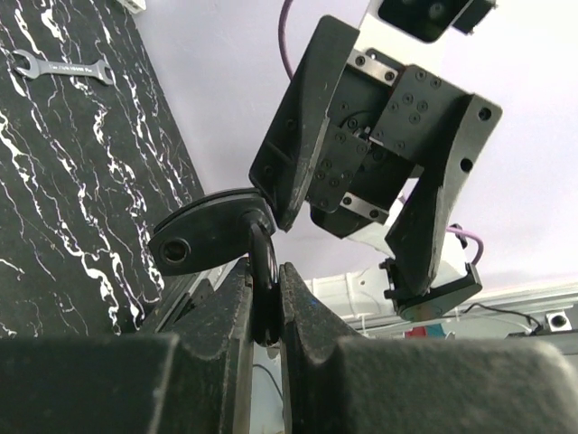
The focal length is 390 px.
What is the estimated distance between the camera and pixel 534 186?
76.3 centimetres

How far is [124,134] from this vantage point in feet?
1.995

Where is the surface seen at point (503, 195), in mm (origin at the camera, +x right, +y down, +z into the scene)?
(420, -41, 779)

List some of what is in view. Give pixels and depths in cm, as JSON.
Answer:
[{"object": "silver wrench", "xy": [62, 66], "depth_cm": 50.4}, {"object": "black key", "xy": [204, 237], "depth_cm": 16.4}]

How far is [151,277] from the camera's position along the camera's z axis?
58.9 centimetres

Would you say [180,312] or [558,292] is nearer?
[180,312]

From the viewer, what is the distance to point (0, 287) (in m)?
0.359

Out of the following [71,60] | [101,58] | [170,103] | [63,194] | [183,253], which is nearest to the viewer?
[183,253]

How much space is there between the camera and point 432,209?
0.202 metres

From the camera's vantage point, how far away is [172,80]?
0.785m

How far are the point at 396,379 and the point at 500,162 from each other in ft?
2.716

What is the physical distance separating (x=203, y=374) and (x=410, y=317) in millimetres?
541

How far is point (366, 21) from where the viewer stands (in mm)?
237

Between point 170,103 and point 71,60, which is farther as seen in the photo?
point 170,103

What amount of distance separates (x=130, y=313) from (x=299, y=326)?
50.7 centimetres

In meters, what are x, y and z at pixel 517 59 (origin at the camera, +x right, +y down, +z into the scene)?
(0.388, -0.269, 0.679)

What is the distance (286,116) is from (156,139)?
0.535 metres

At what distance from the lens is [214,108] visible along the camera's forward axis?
79.9 cm
